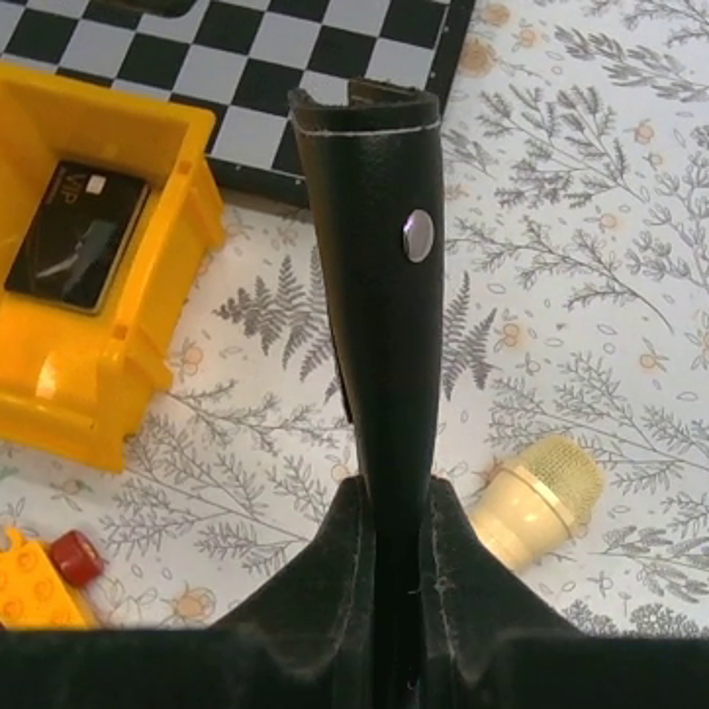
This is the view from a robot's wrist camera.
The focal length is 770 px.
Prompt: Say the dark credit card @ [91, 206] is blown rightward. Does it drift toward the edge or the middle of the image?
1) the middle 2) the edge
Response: 1

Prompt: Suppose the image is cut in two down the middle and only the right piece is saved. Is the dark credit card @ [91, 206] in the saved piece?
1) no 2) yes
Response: 1

